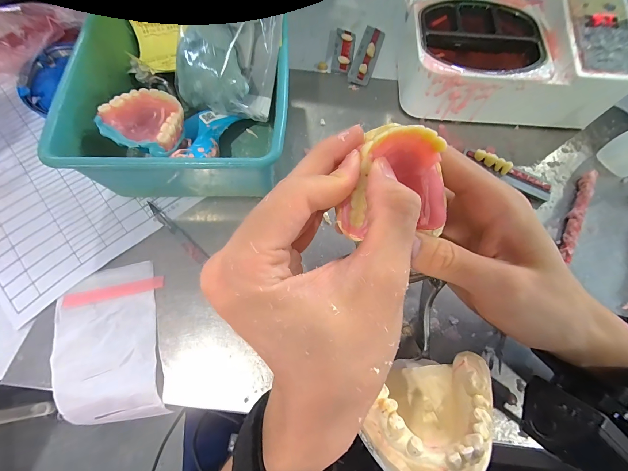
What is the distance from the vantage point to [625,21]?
9.81 inches

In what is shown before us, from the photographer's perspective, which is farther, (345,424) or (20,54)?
(20,54)

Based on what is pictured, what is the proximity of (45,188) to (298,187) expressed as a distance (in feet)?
0.913

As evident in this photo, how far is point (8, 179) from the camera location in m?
0.258

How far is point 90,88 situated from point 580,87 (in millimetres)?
410

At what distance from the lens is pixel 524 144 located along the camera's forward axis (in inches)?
11.11

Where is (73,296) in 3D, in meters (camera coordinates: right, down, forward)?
(-0.188, 0.047, 0.220)

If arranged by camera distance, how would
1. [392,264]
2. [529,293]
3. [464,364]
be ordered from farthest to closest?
[464,364]
[529,293]
[392,264]

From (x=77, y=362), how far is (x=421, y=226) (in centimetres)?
25.7

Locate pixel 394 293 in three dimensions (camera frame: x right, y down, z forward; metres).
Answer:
(0.030, 0.022, 0.106)

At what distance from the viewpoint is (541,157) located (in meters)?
0.278

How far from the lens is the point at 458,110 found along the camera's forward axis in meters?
0.273

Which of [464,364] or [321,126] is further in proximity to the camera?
[321,126]

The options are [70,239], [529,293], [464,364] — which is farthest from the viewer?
[70,239]

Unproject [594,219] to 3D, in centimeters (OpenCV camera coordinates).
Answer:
(25.6, -1.4, 25.8)

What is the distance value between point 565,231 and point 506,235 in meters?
0.159

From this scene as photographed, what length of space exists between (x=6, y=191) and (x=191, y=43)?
8.46 inches

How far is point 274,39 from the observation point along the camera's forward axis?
221 mm

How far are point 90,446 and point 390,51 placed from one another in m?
1.351

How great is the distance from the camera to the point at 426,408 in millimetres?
151

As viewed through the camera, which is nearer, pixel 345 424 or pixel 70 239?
pixel 345 424

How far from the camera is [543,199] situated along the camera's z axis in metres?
0.255

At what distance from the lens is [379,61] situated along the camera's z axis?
1.045 feet
